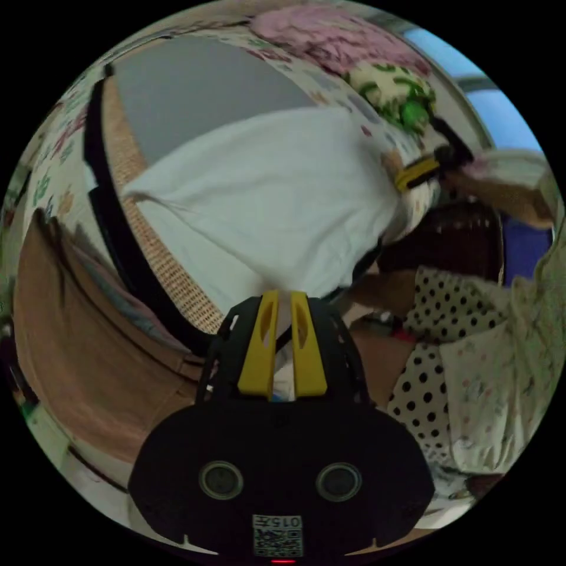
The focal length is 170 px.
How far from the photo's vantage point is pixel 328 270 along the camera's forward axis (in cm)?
34.4

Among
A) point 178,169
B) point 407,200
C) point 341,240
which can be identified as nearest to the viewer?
point 178,169

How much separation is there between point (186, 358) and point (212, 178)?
0.321 m

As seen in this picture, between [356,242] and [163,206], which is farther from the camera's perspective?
[356,242]

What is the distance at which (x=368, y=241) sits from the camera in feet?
1.297

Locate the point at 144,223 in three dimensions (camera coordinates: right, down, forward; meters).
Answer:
(-0.237, -0.111, 0.204)

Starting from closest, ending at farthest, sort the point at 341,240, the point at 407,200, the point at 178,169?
the point at 178,169 < the point at 341,240 < the point at 407,200

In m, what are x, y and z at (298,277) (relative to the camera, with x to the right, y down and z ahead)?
(0.026, -0.022, 0.318)

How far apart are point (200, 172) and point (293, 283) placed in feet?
0.866

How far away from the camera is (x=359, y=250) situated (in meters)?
0.383

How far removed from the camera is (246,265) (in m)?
0.280

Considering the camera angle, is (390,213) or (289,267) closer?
(289,267)

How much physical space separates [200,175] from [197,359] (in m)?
0.325

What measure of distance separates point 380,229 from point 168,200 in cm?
52.2

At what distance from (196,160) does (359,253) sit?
1.348 ft

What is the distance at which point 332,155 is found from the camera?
32.2 centimetres

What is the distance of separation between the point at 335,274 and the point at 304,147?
0.304m

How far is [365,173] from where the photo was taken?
1.253 ft

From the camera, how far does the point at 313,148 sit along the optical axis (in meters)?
0.301

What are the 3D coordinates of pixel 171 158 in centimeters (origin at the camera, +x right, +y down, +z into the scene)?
(-20.5, -23.6, 19.9)

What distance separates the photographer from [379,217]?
41.9 centimetres

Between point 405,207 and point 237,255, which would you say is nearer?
point 237,255

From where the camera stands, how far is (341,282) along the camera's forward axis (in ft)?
1.222
